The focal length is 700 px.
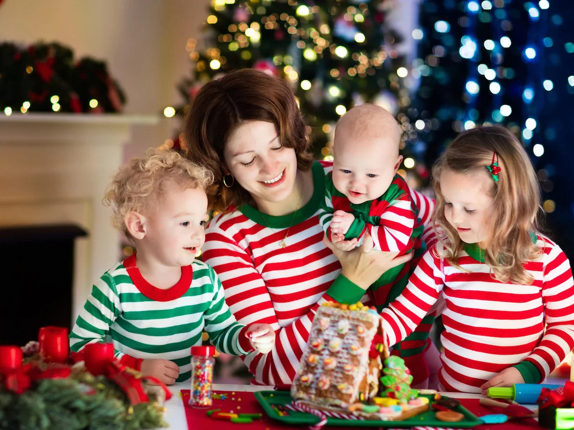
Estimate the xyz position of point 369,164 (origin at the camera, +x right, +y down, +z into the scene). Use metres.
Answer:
(0.20, -0.13, 1.73)

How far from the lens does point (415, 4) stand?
4348 millimetres

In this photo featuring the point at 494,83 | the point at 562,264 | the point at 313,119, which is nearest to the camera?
the point at 562,264

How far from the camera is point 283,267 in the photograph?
187 centimetres

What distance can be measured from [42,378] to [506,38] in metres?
3.50

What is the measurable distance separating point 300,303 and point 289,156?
0.39 metres

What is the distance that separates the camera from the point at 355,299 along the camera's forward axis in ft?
5.76

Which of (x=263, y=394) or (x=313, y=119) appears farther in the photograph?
(x=313, y=119)

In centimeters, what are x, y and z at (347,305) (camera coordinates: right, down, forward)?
(12, 18, 140)

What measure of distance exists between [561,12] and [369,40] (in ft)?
3.81

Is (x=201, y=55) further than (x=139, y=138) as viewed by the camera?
No

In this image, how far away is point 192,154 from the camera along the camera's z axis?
1856 mm

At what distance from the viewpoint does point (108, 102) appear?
3.65 m

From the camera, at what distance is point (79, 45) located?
13.7ft

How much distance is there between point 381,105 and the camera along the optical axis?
12.1ft

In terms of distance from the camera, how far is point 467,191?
1569 mm

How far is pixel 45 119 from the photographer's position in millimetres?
3304

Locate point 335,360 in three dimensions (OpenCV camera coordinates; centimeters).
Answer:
(9, 28, 134)

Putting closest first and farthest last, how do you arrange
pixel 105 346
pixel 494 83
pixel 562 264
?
pixel 105 346, pixel 562 264, pixel 494 83

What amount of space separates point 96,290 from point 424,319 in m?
0.86

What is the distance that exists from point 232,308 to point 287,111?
0.54 meters

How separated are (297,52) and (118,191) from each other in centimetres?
194

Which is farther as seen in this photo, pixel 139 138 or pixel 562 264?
pixel 139 138
